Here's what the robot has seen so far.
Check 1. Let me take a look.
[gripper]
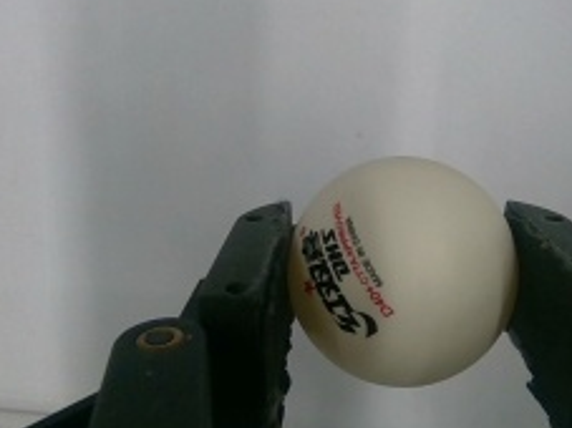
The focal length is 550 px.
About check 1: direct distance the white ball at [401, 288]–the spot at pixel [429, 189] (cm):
1.7
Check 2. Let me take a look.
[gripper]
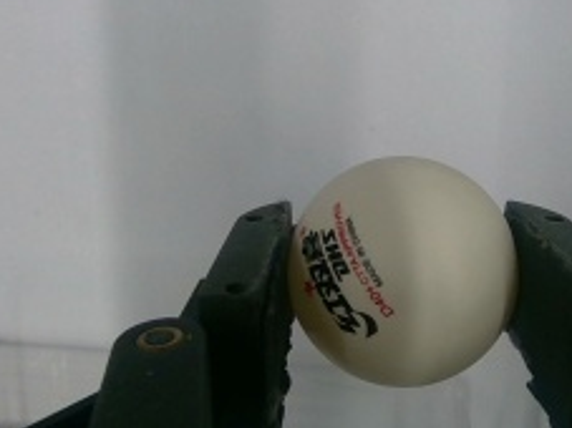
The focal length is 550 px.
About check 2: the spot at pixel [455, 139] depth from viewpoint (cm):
23.4
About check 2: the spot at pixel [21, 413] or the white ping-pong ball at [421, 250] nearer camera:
white ping-pong ball at [421, 250]
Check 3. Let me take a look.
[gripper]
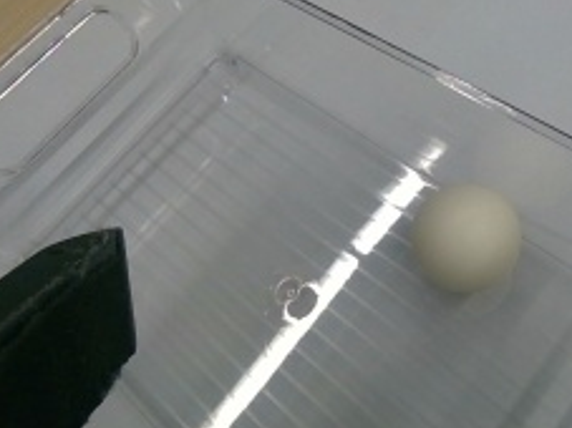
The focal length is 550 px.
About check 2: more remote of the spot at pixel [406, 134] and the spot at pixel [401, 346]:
spot at pixel [406, 134]
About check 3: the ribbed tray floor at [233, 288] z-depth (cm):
25.4
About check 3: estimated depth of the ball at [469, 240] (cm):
19.4
